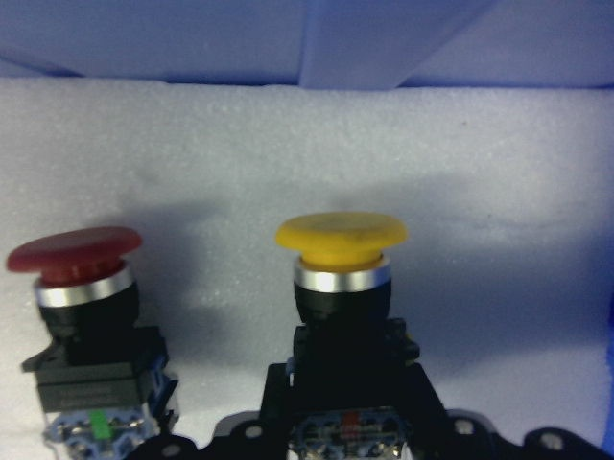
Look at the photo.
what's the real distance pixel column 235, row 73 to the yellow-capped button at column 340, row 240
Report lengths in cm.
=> ~6.1 cm
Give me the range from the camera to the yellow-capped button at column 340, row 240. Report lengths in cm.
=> ~12.7 cm
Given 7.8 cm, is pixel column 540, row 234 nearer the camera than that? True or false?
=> false
